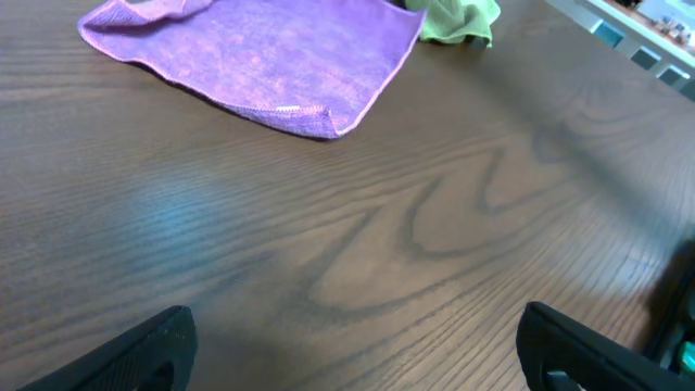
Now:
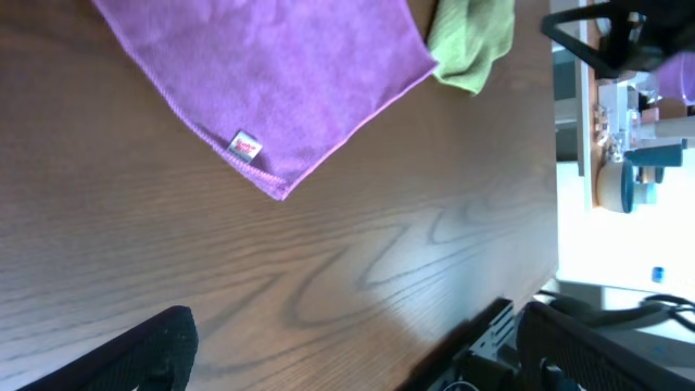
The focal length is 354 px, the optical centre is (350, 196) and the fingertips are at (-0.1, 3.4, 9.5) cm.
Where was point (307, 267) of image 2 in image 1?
[404, 199]
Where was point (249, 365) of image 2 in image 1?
[388, 305]
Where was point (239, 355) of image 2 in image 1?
[370, 294]
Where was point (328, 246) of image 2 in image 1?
[416, 178]
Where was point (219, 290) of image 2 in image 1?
[313, 229]
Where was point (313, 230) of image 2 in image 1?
[390, 167]
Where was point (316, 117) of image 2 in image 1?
[340, 87]
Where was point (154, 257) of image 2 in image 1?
[235, 207]
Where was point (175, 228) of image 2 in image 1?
[246, 183]
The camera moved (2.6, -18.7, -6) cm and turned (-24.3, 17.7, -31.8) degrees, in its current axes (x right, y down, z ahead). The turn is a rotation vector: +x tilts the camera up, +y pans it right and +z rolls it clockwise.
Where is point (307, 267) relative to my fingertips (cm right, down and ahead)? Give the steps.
Match in image 1: (404, 199)
Lens distortion: small
Corrected for the turn = (404, 199) rotated by (24.3, -17.7, 31.8) degrees = (331, 47)
Parallax in y = 47 - 267 = -220 px
Pixels from centre = 47 - 196 = -149 px
Depth = (focal length * move down - pixels from centre * move ahead) / parallax = (354 * (-18.7) - (-149) * (-6)) / (-220) = (-6619.8 - 894) / (-220) = -7513.8 / (-220) = 34.2 cm
Right of the camera = (x - centre x) * depth / focal length = (307 - 350) * 34.2 / 354 = -4.2 cm
Down from the camera = (y - centre y) * depth / focal length = (267 - 196) * 34.2 / 354 = 6.9 cm
Offset = (right, down, depth) - fingertips = (-4.2, 6.9, 34.2) - (-0.1, 3.4, 9.5) = (-4.1, 3.5, 24.7) cm
Would the fingertips close on that exact spot? no
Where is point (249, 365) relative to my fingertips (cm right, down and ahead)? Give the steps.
Match in image 1: (388, 305)
Lens distortion: small
Corrected for the turn = (388, 305) rotated by (24.3, -17.7, 31.8) degrees = (260, 132)
Parallax in y = 132 - 365 = -233 px
Pixels from centre = 132 - 196 = -64 px
Depth = (focal length * move down - pixels from centre * move ahead) / parallax = (354 * (-18.7) - (-64) * (-6)) / (-233) = (-6619.8 - 384) / (-233) = -7003.8 / (-233) = 30.1 cm
Right of the camera ~ -8.7 cm
Down from the camera ~ 14.5 cm
Offset = (right, down, depth) - fingertips = (-8.7, 14.5, 30.1) - (-0.1, 3.4, 9.5) = (-8.6, 11.1, 20.6) cm
Would the fingertips close on that exact spot? no
